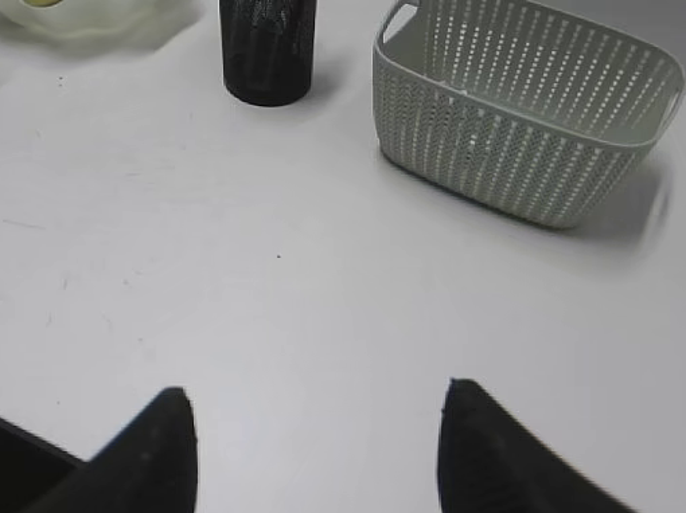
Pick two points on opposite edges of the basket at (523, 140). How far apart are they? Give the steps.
Actual span ≈ 19.1 cm
Edge pixels: (374, 49), (646, 154)
Span in pixels = sqrt((646 - 374)^2 + (154 - 49)^2) = 292 px
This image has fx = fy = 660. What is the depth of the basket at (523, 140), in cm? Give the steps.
Depth = focal length * actual span / span in pixels = 660 * 19.1 / 292 = 43.2 cm
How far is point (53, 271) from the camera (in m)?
0.433
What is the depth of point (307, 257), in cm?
45.6
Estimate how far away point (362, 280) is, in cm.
44.6
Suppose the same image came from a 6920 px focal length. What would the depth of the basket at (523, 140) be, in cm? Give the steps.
Depth = focal length * actual span / span in pixels = 6920 * 19.1 / 292 = 452.6 cm
